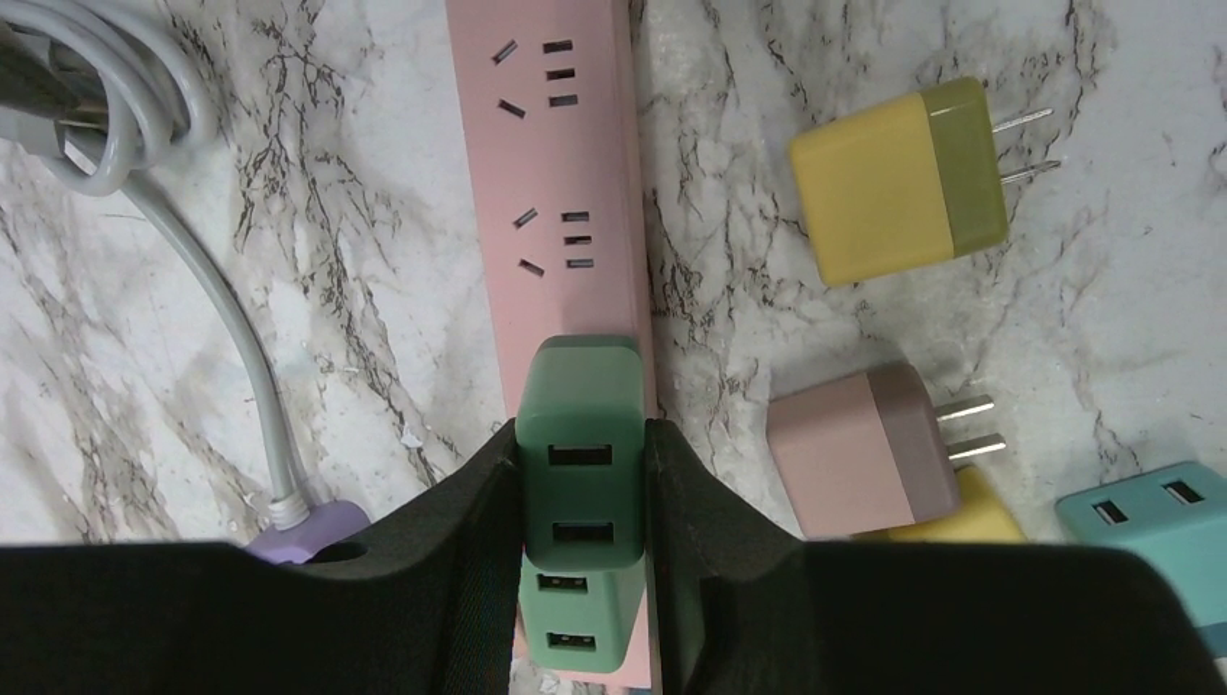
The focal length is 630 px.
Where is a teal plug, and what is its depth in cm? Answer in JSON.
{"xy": [580, 416], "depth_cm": 12.2}
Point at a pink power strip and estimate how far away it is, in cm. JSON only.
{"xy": [538, 49], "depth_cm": 15.7}
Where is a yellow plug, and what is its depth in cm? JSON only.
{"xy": [981, 521], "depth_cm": 17.5}
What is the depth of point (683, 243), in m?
0.192
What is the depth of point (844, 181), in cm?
15.2
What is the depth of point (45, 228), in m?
0.245
